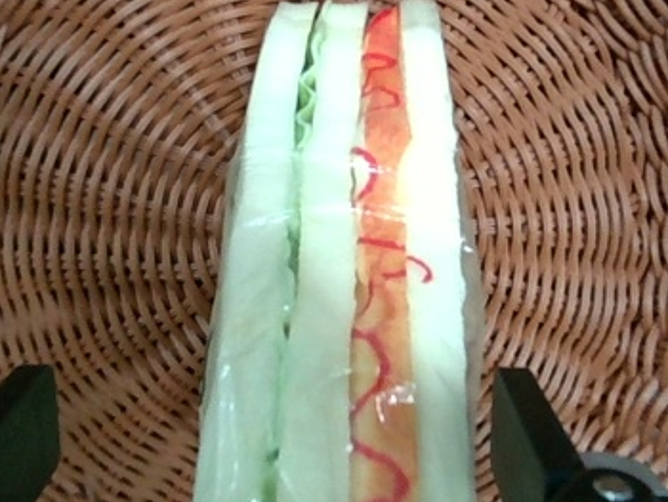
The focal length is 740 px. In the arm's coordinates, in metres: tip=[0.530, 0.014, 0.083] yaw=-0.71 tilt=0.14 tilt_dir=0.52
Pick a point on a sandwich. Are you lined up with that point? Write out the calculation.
Sandwich: at (350, 304)
Where the gripper would land: (280, 378)
Gap right in the picture ≈ 0.014 m
Gap up in the picture ≈ 0.022 m
Picture right, in the arm's axes = (cos(yaw), sin(yaw)) = (cos(-0.71), sin(-0.71)) = (0.758, -0.652)
Picture up, in the arm's axes = (-sin(yaw), cos(yaw)) = (0.652, 0.758)
Move = gap right × picture right + gap up × picture up = 0.014 × (0.758, -0.652) + 0.022 × (0.652, 0.758) = (0.025, 0.008) m
Target = tip + move = (0.530, 0.014) + (0.025, 0.008) = (0.555, 0.022) m
Distance to move = √(0.025² + 0.008²) = 0.026 m
Lined up (within 0.02 m)? 0.026 ≥ 0.02, so no
